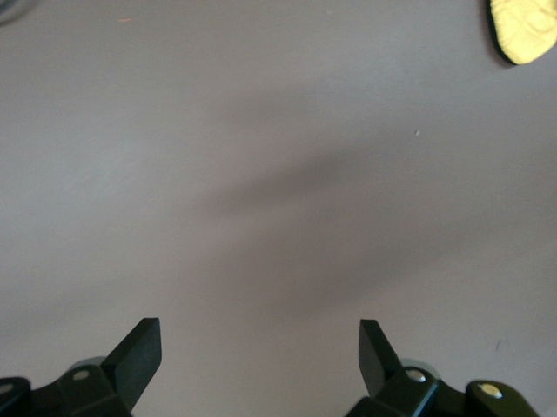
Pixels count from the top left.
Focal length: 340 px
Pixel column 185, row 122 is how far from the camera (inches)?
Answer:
Roughly 14.5 inches.
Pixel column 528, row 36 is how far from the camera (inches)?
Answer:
Roughly 16.5 inches.
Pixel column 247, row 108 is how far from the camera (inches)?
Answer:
Roughly 14.9 inches.
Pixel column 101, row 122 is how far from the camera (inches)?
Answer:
Roughly 13.8 inches.
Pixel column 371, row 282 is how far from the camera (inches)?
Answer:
Roughly 18.2 inches.
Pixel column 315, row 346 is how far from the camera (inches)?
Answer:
Roughly 18.2 inches.
